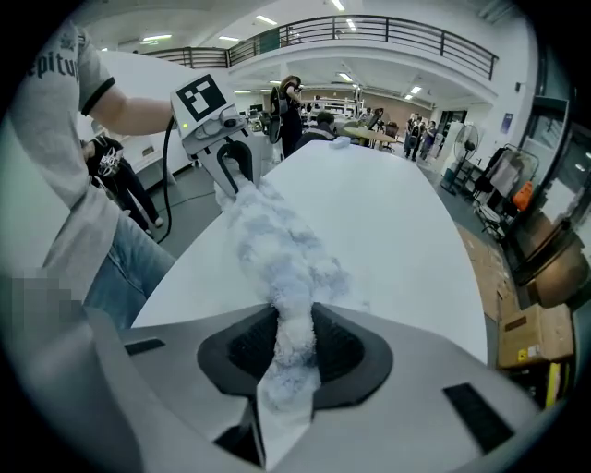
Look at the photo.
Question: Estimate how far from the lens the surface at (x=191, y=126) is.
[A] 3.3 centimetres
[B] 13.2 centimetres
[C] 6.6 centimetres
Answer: B

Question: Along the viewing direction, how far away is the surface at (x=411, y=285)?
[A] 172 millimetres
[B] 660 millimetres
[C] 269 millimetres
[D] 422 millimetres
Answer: A

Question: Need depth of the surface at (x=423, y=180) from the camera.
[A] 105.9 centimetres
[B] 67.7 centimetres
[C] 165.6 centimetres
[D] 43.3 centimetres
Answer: D

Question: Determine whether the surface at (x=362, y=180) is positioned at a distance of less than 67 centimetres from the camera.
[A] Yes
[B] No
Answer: A

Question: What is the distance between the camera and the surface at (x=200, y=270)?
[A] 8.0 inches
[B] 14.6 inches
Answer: A

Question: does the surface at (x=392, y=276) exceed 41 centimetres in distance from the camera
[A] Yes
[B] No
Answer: B

